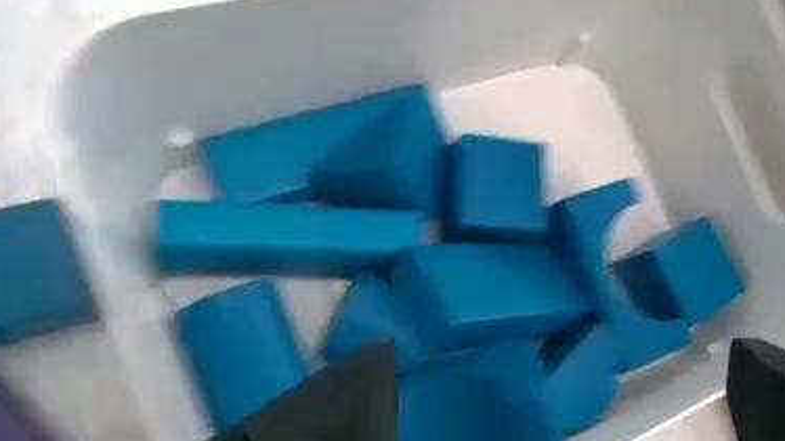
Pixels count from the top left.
if the fingers only open to 70 mm, is the matt blue cube block at column 498, row 208 too wide for them? (yes/no)
Answer: No
Looking through the camera, how would the white container at column 601, row 43 have to move, left/right, up/down and forward/back, to end up at the matt blue cube block at column 498, row 208?
Answer: Left: 40 mm; down: 66 mm; back: 44 mm
